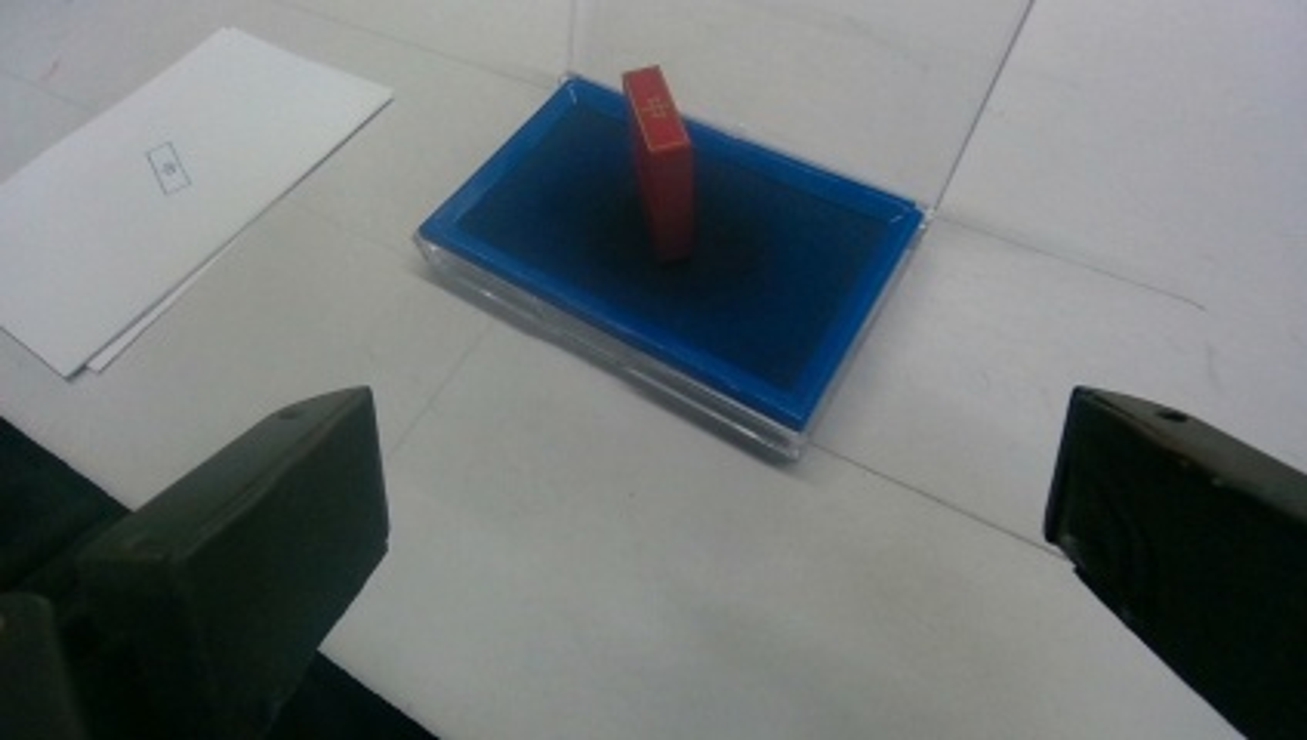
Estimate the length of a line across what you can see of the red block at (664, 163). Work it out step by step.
True size ≈ 5.1 cm
Edge pixels: (649, 70), (680, 258)
Size in pixels = √((680 − 649)² + (258 − 70)²) = 191 px
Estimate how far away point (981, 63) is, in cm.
19.9
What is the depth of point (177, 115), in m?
0.27
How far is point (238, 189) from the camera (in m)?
0.25
